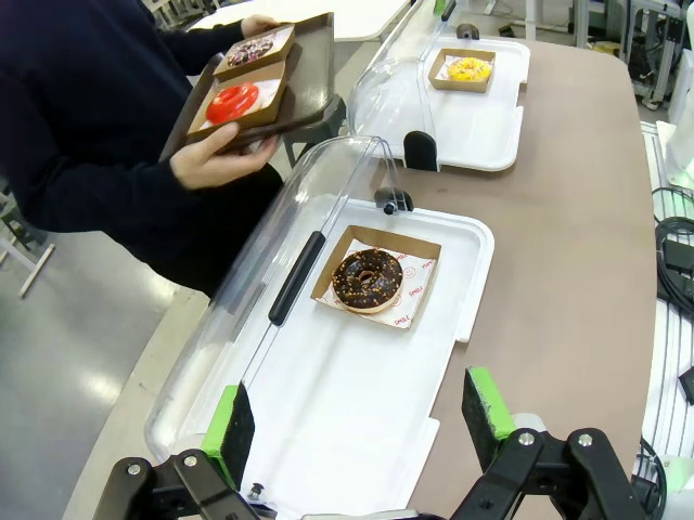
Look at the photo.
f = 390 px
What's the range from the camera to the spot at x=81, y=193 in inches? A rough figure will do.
17

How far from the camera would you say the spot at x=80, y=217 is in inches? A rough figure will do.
17

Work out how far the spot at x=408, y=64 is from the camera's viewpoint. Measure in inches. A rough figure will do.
20

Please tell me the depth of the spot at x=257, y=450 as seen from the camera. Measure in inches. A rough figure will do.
18

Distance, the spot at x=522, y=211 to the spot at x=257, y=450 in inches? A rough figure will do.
20

